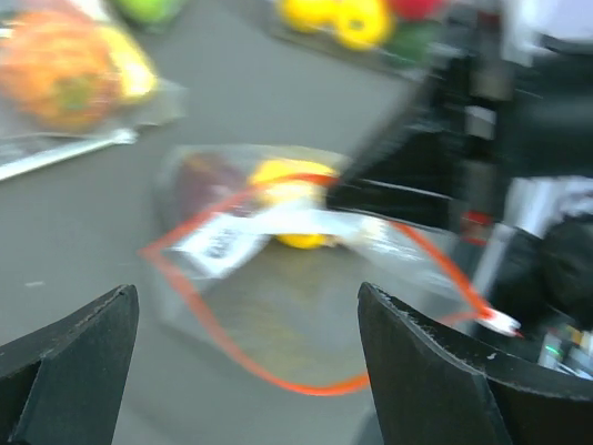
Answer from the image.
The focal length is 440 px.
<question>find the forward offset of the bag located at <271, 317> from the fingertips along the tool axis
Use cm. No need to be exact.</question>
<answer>roughly 12 centimetres</answer>
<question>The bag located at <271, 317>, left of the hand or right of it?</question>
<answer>right</answer>
